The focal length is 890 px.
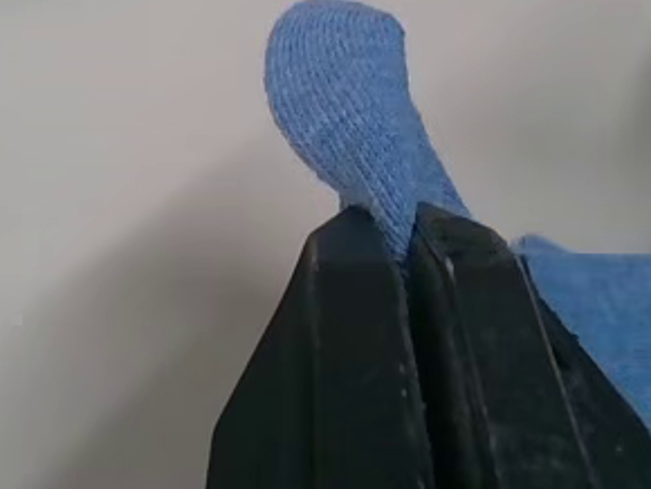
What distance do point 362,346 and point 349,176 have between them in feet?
0.102

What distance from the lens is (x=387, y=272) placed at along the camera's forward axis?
75 mm

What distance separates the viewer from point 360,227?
85 mm

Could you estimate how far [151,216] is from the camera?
0.629 feet

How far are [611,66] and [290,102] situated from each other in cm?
23.8

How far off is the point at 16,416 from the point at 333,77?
0.090 meters

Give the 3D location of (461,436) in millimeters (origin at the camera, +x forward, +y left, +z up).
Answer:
(63, -9, -13)

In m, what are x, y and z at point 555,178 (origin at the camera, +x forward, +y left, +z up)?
(0.253, -0.065, 0.019)

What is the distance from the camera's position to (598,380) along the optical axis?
2.80 inches

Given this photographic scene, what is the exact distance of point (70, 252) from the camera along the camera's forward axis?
0.179 meters

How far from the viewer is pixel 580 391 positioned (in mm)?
70

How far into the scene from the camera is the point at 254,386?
0.070 m

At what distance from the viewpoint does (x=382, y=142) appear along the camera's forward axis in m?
0.097

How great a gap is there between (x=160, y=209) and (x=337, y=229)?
0.380 feet

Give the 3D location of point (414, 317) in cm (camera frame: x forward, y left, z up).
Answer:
(7.8, -0.8, -0.6)

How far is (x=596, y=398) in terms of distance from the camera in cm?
6.9
